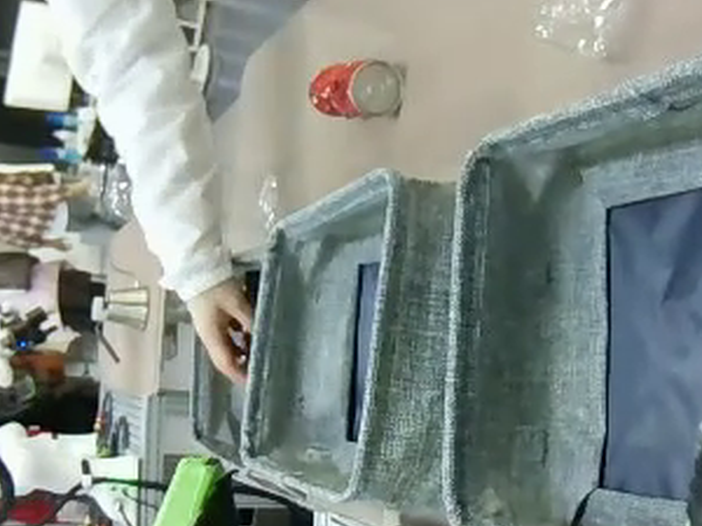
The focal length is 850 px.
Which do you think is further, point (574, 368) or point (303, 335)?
point (303, 335)

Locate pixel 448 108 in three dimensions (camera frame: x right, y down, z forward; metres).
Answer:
(0.078, -0.125, 0.674)

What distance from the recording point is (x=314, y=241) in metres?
0.79

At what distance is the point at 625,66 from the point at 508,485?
0.26 metres

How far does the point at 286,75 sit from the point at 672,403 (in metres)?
0.78

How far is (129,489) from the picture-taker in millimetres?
2326

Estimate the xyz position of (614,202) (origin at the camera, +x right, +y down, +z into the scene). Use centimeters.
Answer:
(14.7, -3.4, 45.8)

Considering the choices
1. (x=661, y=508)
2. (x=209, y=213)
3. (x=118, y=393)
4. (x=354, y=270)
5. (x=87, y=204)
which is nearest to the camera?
(x=661, y=508)

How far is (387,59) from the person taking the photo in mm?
794

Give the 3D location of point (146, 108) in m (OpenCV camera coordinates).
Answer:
(-0.230, -0.170, 0.919)

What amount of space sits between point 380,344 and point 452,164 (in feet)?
0.67

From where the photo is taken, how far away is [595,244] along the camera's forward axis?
47.1 centimetres

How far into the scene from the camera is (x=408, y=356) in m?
0.52

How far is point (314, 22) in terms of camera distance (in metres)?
1.00

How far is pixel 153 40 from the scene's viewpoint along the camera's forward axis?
35.85 inches

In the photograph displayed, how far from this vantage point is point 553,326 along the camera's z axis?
1.606 ft

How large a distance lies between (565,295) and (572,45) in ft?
0.55

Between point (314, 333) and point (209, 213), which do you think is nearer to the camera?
point (314, 333)

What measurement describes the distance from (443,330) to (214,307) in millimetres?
491

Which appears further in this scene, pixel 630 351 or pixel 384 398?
pixel 384 398

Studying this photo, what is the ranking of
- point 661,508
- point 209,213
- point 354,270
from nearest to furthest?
point 661,508
point 354,270
point 209,213

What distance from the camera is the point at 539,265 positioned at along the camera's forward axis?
1.613 feet

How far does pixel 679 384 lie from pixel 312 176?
23.50 inches
